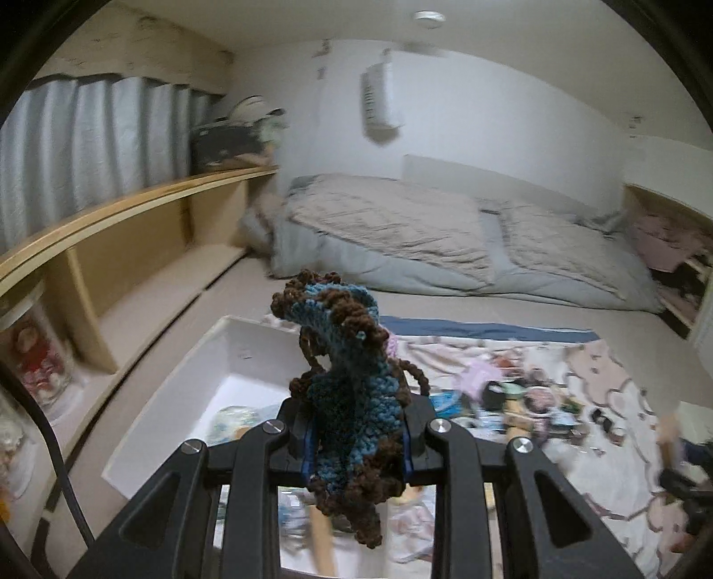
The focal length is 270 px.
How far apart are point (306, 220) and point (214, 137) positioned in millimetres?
583

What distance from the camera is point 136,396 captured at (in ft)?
1.18

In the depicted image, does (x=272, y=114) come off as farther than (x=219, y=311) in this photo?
Yes

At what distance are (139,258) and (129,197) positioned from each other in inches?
14.89

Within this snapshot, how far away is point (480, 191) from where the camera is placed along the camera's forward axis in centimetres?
109.2

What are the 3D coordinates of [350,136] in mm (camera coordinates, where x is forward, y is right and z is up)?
(1033, -16, 737)

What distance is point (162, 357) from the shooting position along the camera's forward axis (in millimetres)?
455

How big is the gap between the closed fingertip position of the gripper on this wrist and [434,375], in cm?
41.7

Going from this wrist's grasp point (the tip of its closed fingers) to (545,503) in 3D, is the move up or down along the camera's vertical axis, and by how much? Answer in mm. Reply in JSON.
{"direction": "down", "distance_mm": 17}

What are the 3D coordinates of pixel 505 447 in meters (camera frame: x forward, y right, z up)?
(0.069, 0.048, -0.045)

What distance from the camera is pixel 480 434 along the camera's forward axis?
0.34 metres

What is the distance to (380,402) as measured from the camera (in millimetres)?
87

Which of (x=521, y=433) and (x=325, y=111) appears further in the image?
(x=325, y=111)

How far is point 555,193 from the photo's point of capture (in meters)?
1.04

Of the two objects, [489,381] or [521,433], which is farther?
[489,381]

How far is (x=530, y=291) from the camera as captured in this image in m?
0.85

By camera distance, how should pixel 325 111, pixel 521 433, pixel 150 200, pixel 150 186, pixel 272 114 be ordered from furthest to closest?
pixel 325 111 → pixel 272 114 → pixel 150 186 → pixel 150 200 → pixel 521 433

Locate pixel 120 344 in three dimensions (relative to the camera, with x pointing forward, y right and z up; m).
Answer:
(0.422, -0.495, -0.080)

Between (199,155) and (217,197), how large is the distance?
264mm

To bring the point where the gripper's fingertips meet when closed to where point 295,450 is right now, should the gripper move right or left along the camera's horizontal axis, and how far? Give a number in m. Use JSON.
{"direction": "left", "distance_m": 0.018}

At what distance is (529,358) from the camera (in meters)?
0.53

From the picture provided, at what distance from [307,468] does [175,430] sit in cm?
31.5

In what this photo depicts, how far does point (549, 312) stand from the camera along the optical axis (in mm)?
787

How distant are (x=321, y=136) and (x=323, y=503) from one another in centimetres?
126.8

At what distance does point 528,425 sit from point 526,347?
0.848 ft

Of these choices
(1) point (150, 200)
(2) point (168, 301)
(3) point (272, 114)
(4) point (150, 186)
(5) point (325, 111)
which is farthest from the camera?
(5) point (325, 111)

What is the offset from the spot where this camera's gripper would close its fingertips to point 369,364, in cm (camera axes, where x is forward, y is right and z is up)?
(-3.9, 0.5, 1.5)
